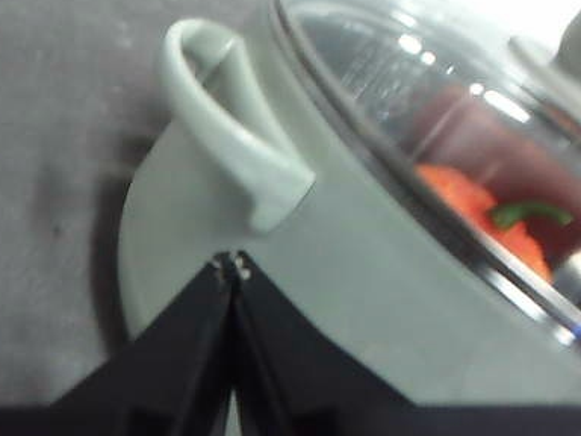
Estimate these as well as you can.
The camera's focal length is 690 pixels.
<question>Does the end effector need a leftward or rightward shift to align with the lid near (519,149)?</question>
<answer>right</answer>
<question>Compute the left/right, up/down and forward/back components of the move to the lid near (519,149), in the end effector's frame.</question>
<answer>right: 13.6 cm, down: 4.8 cm and forward: 18.7 cm</answer>
